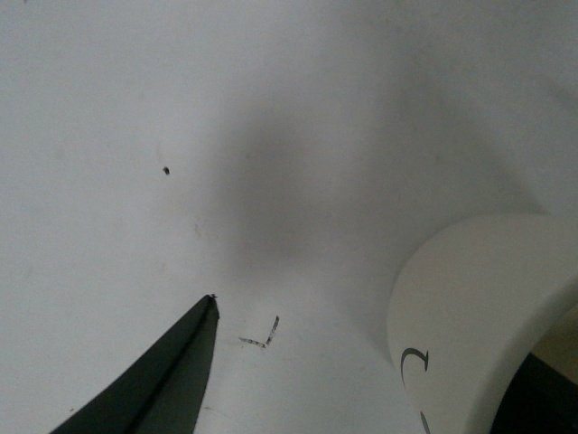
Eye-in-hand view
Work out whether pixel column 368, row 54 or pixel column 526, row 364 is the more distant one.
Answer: pixel column 368, row 54
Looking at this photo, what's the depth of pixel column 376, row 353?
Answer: 147 mm
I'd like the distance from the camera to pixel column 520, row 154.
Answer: 141 mm
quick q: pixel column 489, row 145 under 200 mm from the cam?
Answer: yes
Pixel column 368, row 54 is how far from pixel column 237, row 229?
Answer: 86 mm
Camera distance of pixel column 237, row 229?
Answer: 146 mm
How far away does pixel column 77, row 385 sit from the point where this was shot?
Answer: 152 mm
